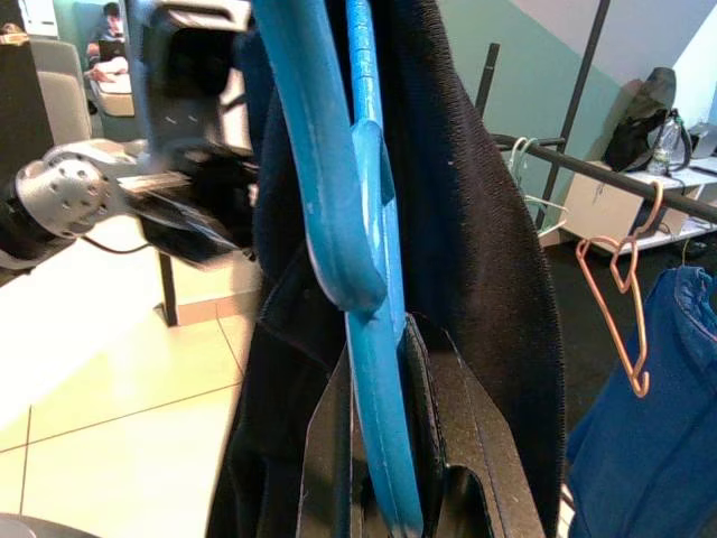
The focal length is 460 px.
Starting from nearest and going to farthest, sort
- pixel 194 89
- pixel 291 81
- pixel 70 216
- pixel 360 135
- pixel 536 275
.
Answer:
pixel 291 81 → pixel 360 135 → pixel 536 275 → pixel 194 89 → pixel 70 216

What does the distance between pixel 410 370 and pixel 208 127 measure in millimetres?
200

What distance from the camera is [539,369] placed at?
0.12 metres

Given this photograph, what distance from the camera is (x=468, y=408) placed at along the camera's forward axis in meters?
0.07

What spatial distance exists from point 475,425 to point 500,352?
5.7cm

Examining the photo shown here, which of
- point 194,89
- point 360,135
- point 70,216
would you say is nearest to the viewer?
point 360,135

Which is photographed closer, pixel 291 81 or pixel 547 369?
pixel 291 81

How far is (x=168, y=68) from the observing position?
0.21m

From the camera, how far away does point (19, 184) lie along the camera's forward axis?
30.2cm

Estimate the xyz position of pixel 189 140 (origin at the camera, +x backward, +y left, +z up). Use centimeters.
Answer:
(-23.5, 8.6, 6.4)

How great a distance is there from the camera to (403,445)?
66mm

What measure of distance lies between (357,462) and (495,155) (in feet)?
0.28

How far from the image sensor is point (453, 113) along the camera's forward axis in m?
0.11

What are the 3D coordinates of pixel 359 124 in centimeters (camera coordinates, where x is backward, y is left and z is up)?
(-7.8, 0.0, 2.4)

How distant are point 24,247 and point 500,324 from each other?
1.096ft

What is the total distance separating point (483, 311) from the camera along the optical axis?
0.12m

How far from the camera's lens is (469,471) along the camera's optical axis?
0.06 metres

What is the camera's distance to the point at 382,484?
0.07 meters

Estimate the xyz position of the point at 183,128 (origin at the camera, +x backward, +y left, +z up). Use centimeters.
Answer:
(-23.3, 8.9, 7.0)

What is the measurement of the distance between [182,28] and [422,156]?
14.6 cm

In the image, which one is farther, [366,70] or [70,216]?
[70,216]

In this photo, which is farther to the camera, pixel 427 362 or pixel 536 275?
pixel 536 275
